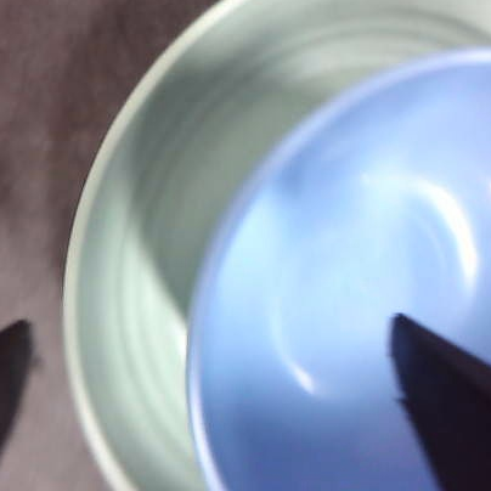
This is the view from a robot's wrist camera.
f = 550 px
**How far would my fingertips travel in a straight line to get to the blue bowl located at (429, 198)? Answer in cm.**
9.3 cm.

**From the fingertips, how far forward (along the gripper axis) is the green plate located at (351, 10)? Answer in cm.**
6.5 cm.

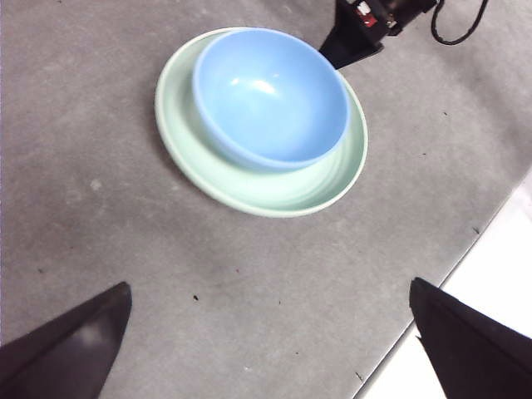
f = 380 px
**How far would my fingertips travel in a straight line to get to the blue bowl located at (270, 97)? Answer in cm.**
31.2 cm.

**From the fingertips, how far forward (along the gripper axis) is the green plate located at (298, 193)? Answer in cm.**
25.4 cm.

